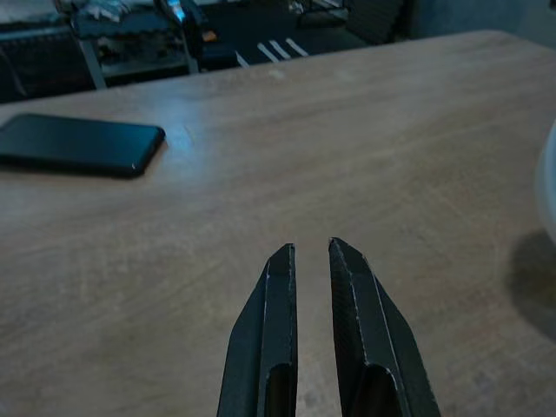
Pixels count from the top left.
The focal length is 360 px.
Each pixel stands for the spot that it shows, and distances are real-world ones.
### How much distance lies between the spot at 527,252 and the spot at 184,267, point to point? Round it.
Around 25 centimeters, point to point.

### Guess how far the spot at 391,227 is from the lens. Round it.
Close to 28 centimeters.

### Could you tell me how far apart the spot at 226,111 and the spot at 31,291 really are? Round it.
About 27 centimeters.

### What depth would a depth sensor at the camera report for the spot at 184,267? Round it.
Roughly 25 centimeters.

